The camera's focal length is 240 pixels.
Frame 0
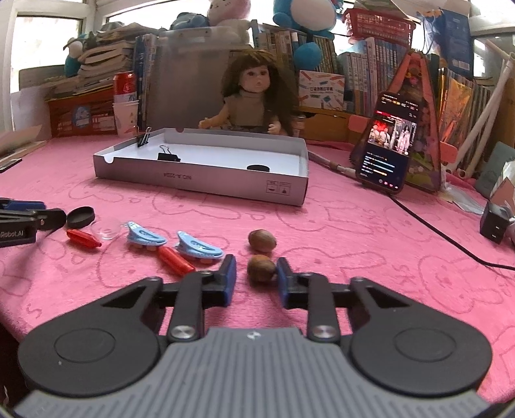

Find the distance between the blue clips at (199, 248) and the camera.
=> 18.0cm
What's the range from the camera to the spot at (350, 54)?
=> 50.1cm
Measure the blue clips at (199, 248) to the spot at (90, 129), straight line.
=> 72.9cm
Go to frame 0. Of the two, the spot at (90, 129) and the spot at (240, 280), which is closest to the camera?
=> the spot at (240, 280)
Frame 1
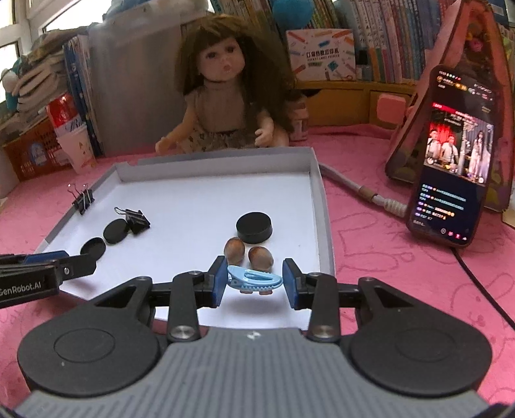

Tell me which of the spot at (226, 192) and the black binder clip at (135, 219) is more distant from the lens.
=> the spot at (226, 192)
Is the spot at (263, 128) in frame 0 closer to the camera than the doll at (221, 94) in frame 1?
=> no
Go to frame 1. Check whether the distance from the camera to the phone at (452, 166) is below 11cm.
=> no
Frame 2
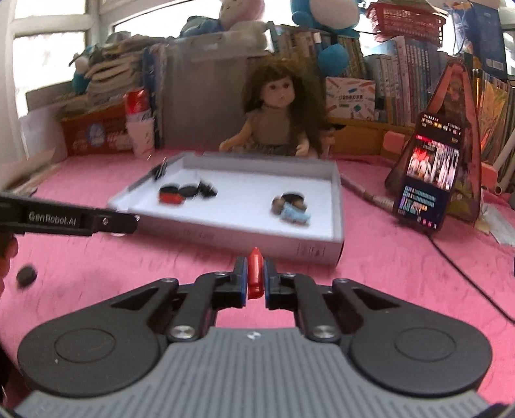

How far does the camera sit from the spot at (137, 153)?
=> 57.0cm
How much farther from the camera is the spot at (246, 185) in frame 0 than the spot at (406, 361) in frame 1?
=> 23.3cm
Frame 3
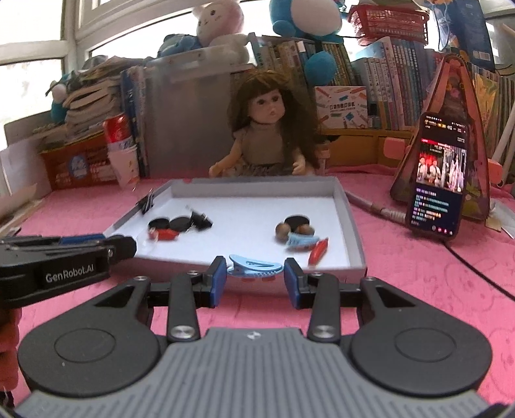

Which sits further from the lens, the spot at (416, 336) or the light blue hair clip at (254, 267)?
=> the light blue hair clip at (254, 267)
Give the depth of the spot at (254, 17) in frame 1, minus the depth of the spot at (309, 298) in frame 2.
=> 27.3cm
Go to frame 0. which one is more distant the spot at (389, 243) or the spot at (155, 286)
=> the spot at (389, 243)
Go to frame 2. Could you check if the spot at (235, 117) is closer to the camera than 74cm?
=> yes
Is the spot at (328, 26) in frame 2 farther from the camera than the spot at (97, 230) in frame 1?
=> yes
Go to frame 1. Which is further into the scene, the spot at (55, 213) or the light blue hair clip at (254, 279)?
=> the spot at (55, 213)
